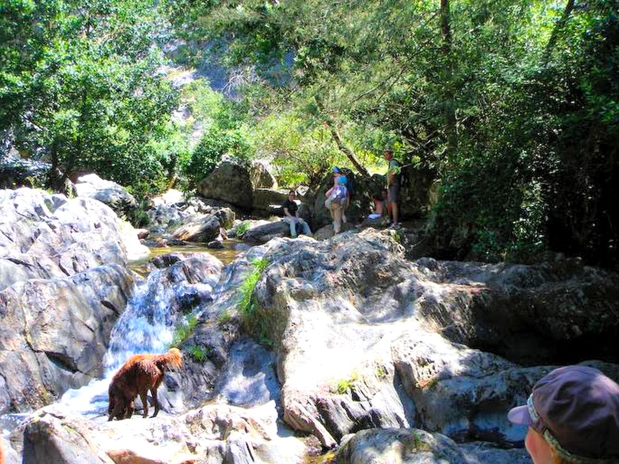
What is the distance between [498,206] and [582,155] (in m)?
1.61

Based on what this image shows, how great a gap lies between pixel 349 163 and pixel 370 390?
1598 centimetres

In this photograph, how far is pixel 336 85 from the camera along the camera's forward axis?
14797mm

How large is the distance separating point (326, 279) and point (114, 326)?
4.35 metres

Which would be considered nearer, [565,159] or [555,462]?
[555,462]

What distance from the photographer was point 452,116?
1169 centimetres

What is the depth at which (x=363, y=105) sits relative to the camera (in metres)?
13.9

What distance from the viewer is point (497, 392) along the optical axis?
564 centimetres

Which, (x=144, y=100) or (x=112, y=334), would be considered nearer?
(x=112, y=334)

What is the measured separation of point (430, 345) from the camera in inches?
246

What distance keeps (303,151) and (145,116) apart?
26.4 ft

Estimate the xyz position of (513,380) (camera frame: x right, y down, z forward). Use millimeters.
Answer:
(1803, 1311, 5684)

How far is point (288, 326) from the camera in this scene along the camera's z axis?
23.9ft

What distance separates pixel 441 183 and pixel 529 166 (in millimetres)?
2208

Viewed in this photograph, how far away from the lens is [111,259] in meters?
14.3

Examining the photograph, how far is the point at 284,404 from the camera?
607 cm

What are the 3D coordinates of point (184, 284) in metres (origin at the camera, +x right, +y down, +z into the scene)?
(-2.23, 0.95, 11.52)

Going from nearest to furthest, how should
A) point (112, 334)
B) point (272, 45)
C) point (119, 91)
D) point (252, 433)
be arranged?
point (252, 433) → point (112, 334) → point (272, 45) → point (119, 91)

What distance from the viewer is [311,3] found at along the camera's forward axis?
1687 centimetres

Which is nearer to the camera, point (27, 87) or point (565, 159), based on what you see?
point (565, 159)

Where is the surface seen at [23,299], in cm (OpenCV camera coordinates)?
(-413, 98, 929)

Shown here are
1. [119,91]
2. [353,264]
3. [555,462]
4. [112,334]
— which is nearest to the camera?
[555,462]

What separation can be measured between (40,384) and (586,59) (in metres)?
8.36
